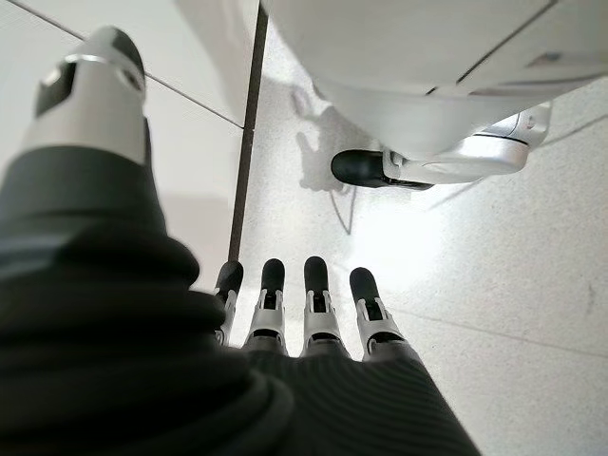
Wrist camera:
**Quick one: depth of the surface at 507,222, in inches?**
~21.1 in

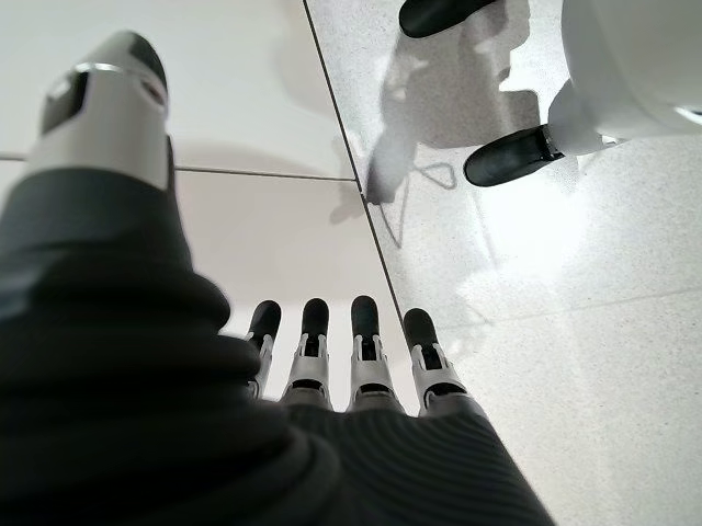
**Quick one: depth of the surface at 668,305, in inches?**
~20.3 in

